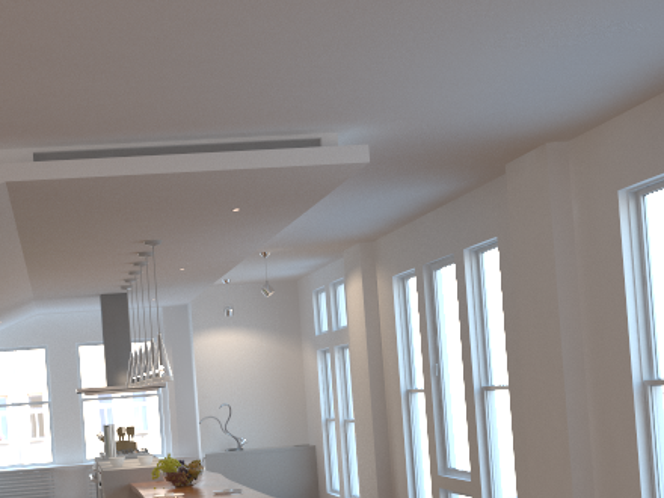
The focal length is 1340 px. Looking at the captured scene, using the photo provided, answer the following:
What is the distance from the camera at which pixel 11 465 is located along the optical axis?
52.1ft

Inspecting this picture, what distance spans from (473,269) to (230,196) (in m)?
2.74

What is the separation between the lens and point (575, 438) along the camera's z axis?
762 centimetres

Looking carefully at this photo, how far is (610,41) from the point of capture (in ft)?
18.1

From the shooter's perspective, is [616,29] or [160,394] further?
[160,394]

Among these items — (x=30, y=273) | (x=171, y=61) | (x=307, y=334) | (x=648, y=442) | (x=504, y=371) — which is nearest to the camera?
(x=171, y=61)

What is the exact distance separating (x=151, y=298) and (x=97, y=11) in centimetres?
1044

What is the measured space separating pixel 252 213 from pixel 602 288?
2.20m

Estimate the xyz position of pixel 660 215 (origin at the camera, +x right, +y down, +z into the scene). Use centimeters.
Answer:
(164, -16, 697)

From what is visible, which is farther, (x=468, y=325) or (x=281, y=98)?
(x=468, y=325)

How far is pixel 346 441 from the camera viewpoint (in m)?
14.2

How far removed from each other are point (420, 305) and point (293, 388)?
17.6ft

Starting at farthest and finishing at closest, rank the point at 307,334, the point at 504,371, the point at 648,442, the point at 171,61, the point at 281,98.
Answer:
the point at 307,334 > the point at 504,371 > the point at 648,442 > the point at 281,98 > the point at 171,61

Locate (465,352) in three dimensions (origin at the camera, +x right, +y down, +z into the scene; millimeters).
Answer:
(963, 755, 9822)

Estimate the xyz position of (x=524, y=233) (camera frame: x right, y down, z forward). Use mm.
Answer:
(1139, -86, 8179)

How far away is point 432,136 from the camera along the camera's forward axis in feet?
23.8

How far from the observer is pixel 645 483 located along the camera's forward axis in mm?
7025

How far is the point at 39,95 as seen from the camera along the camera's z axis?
18.0 feet

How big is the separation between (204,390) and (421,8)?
11499 millimetres

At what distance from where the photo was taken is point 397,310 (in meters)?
11.7

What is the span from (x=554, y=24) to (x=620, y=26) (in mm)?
290

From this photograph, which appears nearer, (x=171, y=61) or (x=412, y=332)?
(x=171, y=61)

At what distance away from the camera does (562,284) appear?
7.71 m
